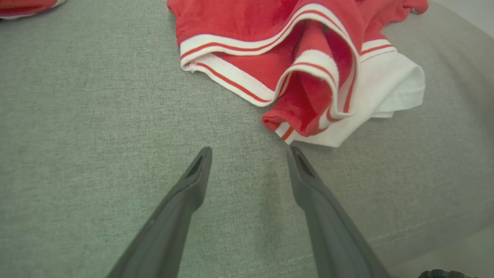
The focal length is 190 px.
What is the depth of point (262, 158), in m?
0.134
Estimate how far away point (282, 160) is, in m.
0.136
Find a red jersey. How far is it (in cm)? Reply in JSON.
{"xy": [247, 23], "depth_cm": 16.9}
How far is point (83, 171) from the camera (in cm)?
11.2
